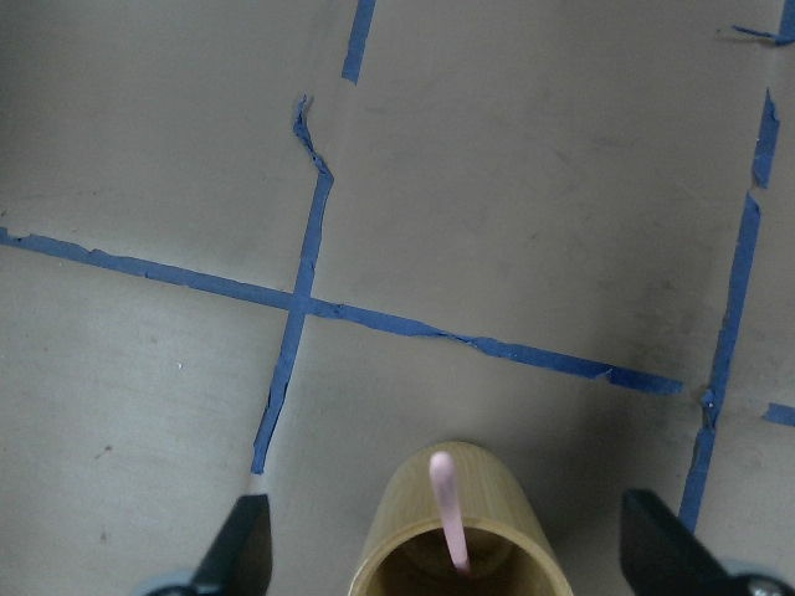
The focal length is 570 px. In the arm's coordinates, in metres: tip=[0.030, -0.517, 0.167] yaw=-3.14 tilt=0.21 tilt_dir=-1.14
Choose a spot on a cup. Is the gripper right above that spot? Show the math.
Cup: at (404, 561)
Going straight down, the gripper lands at: (449, 430)
Offset right in the picture ≈ -0.026 m
Offset up in the picture ≈ -0.067 m
Picture right, in the arm's axes = (cos(yaw), sin(yaw)) = (cos(-3.14), sin(-3.14)) = (-1.000, -0.002)
Picture up, in the arm's axes = (-sin(yaw), cos(yaw)) = (0.002, -1.000)
Move = offset right × picture right + offset up × picture up = -0.026 × (-1.000, -0.002) + (-0.067) × (0.002, -1.000) = (0.026, 0.067) m
Goal = tip + move = (0.030, -0.517) + (0.026, 0.067) = (0.056, -0.450) m
Distance to move = √(0.026² + 0.067²) = 0.072 m
Lined up (within 0.02 m)? 0.072 ≥ 0.02, so no
